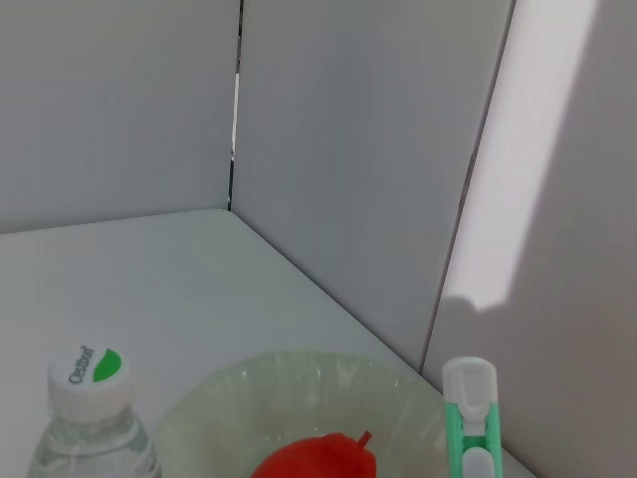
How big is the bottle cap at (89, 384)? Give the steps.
Physical size ~ 3.3 cm
Edges: (87, 346), (93, 423)
Size in the image = sqrt((93 - 87)**2 + (423 - 346)**2) = 77 px
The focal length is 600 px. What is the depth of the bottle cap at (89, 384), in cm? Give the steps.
Depth = focal length * physical size / size in the image = 600 * 3.3 / 77 = 25.7 cm
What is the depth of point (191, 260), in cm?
69.8
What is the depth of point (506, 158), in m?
0.446
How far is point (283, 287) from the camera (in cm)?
67.2
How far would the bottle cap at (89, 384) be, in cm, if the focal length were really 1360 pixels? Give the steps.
Depth = focal length * physical size / size in the image = 1360 * 3.3 / 77 = 58.3 cm
